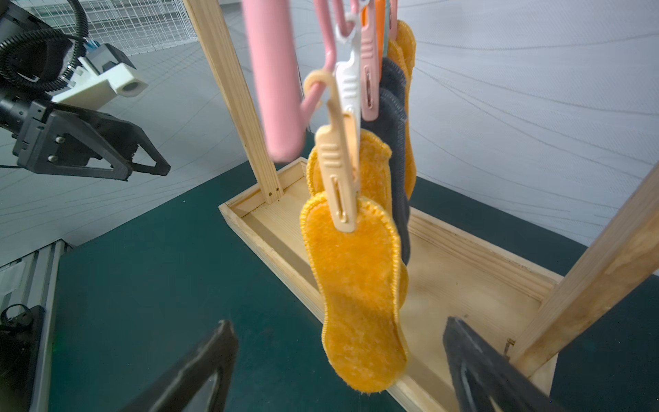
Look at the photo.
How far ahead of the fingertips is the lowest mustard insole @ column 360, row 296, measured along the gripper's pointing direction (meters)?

About 0.032 m.

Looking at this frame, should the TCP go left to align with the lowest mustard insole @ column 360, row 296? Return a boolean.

False

